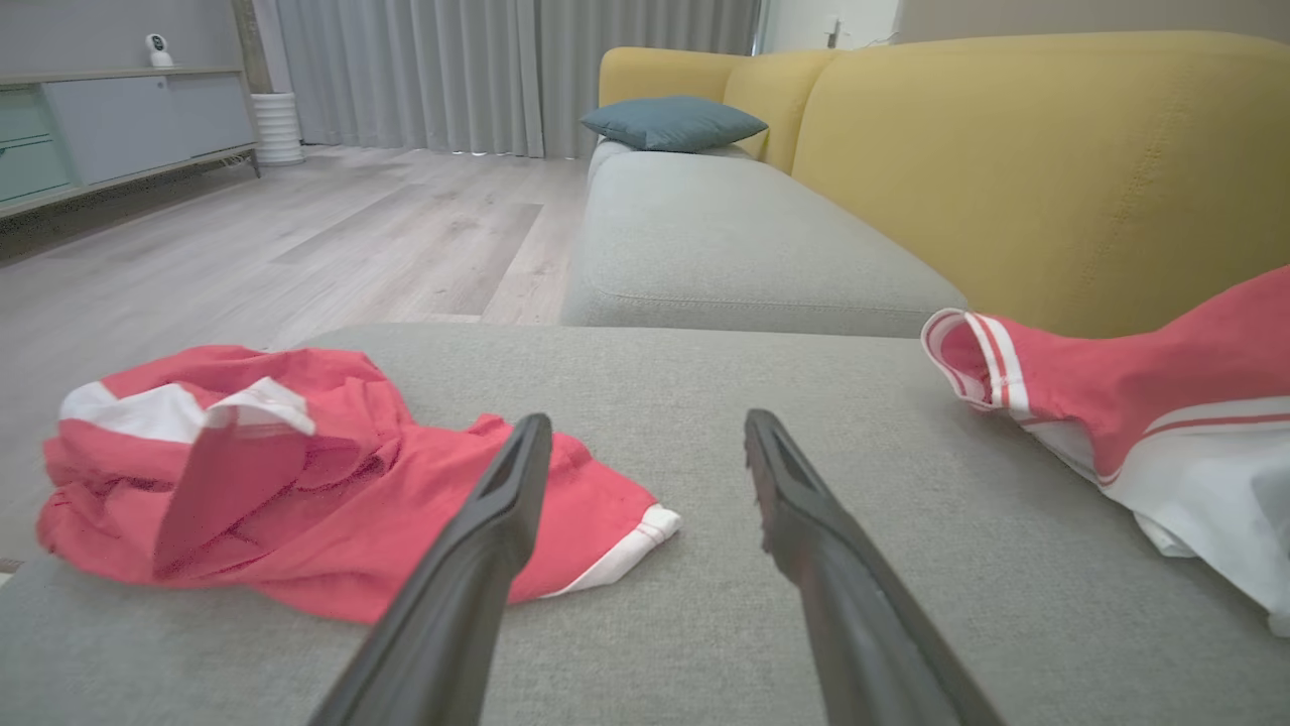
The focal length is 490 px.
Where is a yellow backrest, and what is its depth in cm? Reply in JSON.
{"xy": [1063, 159], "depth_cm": 58.1}
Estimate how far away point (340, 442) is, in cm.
21.0
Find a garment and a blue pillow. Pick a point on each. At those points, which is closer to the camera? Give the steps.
Garment: at (248, 467), depth ~ 19.9 cm
Blue pillow: at (678, 122), depth ~ 155.8 cm
Depths: 19.9 < 155.8
Closer to the camera: garment
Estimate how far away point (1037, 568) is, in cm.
22.8
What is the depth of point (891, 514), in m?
0.25
